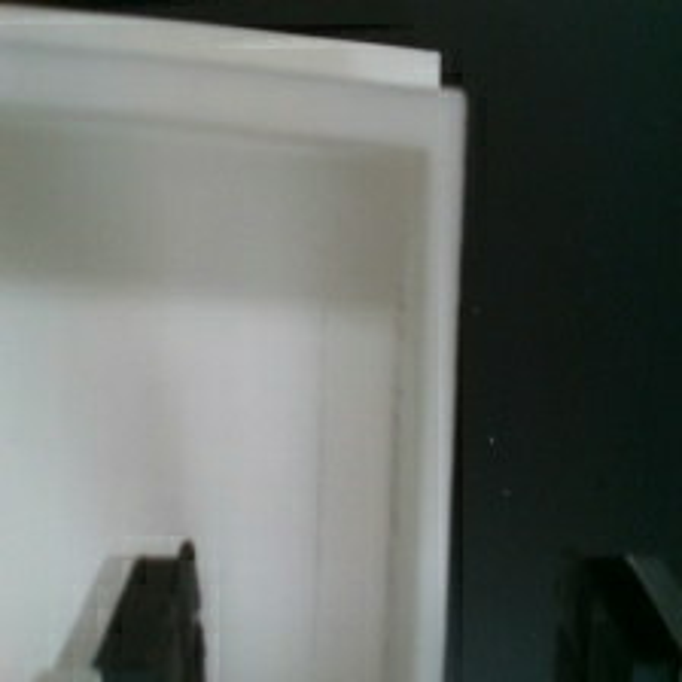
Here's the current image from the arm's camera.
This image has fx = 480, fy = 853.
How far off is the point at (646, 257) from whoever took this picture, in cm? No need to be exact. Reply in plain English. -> The distance between the lens and the point at (646, 257) is 19 cm.
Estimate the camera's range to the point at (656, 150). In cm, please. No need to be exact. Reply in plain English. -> The depth of the point at (656, 150) is 19 cm.
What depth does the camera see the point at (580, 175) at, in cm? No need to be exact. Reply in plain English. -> The point at (580, 175) is at a depth of 19 cm.
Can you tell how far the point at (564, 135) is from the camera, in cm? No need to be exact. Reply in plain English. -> The point at (564, 135) lies at roughly 18 cm from the camera.
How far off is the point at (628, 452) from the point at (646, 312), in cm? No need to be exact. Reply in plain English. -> The estimated distance from the point at (628, 452) to the point at (646, 312) is 3 cm.
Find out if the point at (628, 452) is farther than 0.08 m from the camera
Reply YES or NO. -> YES
